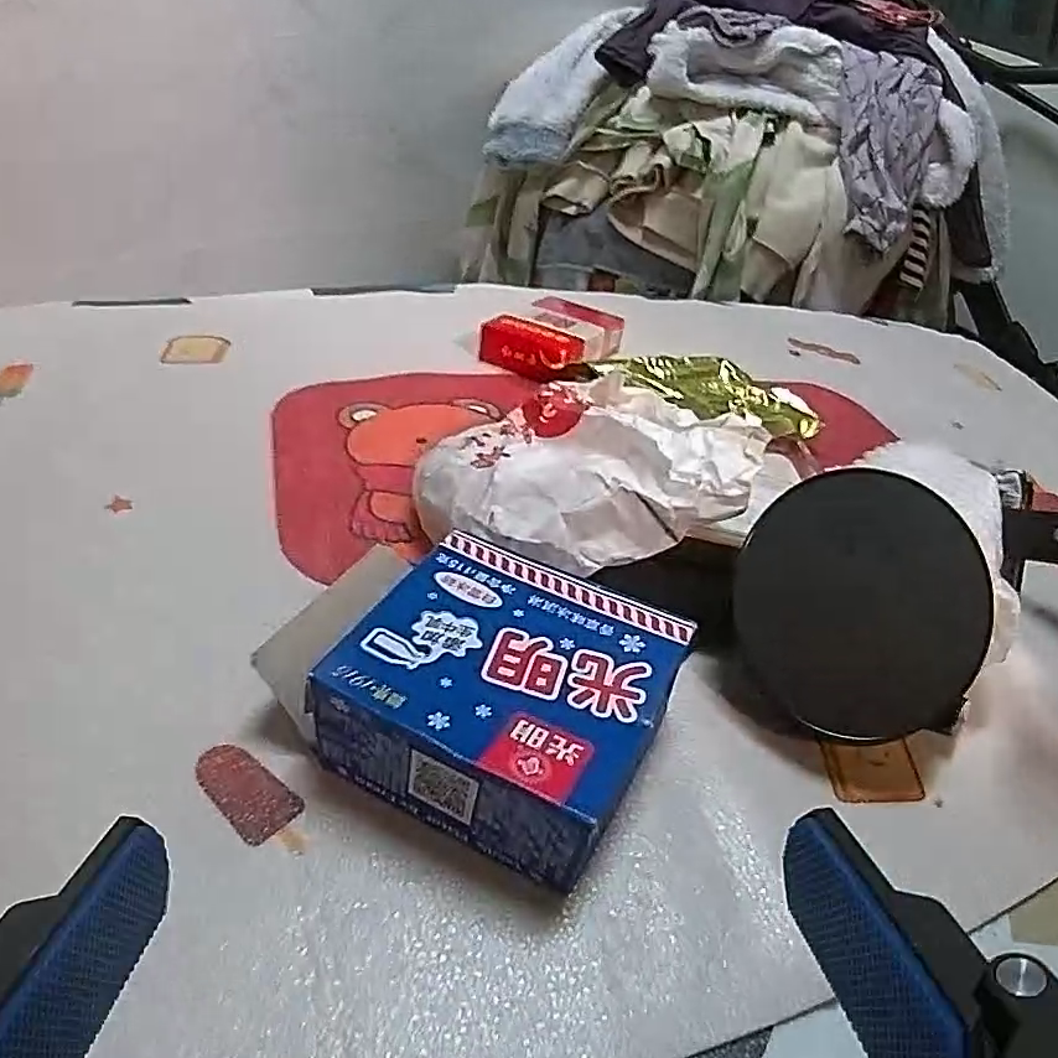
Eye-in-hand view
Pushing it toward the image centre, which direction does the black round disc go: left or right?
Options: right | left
left
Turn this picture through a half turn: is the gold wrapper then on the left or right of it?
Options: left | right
left
